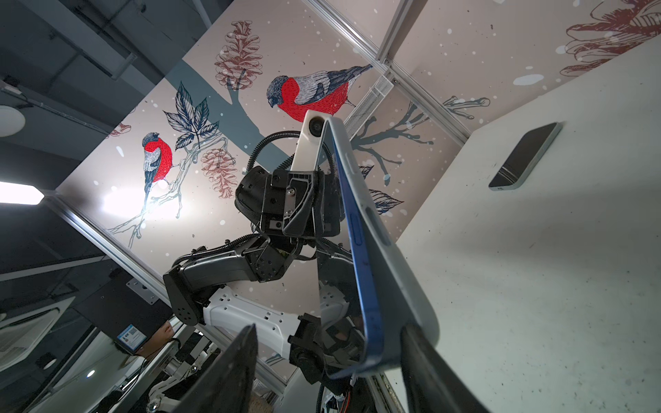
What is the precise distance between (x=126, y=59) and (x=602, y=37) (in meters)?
2.922

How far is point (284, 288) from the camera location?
784 mm

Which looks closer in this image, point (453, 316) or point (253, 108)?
point (453, 316)

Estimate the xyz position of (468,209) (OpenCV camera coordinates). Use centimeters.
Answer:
(31.4, 1.5, 52.6)

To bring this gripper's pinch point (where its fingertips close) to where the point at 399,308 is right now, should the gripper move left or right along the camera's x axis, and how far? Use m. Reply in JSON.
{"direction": "right", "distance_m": 0.027}

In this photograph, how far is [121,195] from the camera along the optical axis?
74.4 centimetres

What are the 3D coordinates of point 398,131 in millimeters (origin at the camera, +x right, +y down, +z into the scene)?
(254, -246, 856)

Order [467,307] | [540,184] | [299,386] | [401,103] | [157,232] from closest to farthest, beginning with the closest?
[467,307] < [540,184] < [299,386] < [157,232] < [401,103]

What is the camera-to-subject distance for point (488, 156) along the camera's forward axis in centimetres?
60.7

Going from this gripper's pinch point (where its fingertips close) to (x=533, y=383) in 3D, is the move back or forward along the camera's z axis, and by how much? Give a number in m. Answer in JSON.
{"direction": "forward", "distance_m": 0.137}

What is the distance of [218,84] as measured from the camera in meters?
0.804

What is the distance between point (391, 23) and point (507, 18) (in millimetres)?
283

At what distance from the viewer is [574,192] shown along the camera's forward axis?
330mm

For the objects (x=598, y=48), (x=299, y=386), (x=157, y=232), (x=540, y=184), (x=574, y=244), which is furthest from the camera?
(x=157, y=232)

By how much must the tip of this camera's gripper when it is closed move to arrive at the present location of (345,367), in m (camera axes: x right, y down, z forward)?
(0.008, 0.020, 0.011)

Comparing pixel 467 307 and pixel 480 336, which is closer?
pixel 480 336

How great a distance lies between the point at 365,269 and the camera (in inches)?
3.82

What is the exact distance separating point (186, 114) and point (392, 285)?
0.916m

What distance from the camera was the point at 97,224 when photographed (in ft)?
2.386

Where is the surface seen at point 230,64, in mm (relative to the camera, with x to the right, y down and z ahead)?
(-346, -453, 811)

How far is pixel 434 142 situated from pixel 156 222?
0.995 m

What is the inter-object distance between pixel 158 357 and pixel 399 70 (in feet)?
4.078

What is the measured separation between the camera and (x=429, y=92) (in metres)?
0.836

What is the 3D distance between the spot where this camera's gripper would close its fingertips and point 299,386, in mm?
716

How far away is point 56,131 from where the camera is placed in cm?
198.8

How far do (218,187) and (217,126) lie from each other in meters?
0.196

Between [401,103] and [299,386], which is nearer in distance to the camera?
[299,386]
